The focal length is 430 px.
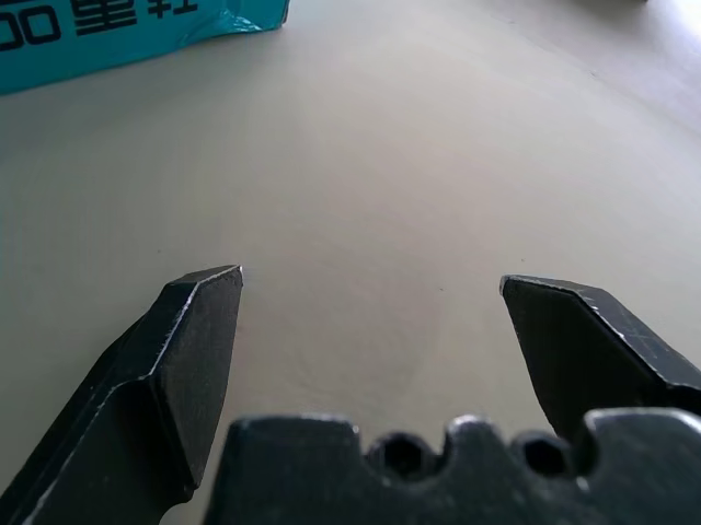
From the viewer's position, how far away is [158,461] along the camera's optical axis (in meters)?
0.06

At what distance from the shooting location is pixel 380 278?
0.13 metres

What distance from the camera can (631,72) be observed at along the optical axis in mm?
263

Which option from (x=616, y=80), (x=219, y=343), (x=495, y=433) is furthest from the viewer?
(x=616, y=80)

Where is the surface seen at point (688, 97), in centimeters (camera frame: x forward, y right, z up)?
(27.1, 21.8, 10.4)

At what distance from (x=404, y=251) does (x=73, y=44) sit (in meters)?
0.13

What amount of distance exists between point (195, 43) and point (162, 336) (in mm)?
149

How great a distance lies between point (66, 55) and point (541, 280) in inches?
6.19

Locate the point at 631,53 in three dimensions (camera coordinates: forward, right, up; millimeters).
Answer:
(281, 189, 138)

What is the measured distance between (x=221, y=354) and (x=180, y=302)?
0.02 meters

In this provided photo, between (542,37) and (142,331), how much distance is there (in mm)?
274

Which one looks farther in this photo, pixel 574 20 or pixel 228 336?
pixel 574 20

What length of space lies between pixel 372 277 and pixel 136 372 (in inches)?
3.33

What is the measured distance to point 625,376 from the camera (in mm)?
63

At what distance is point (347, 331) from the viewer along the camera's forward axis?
12.2 cm

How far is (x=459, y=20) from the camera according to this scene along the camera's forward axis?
22.8 centimetres

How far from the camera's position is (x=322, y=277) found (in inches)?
5.08

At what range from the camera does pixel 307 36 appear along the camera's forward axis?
18.8cm

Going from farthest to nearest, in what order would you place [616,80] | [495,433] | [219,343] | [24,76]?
[616,80] → [24,76] → [219,343] → [495,433]

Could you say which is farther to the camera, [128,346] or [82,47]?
[82,47]

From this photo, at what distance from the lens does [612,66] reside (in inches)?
10.21

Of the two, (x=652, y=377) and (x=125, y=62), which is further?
(x=125, y=62)

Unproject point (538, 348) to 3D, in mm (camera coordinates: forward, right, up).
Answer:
(87, 39, -17)
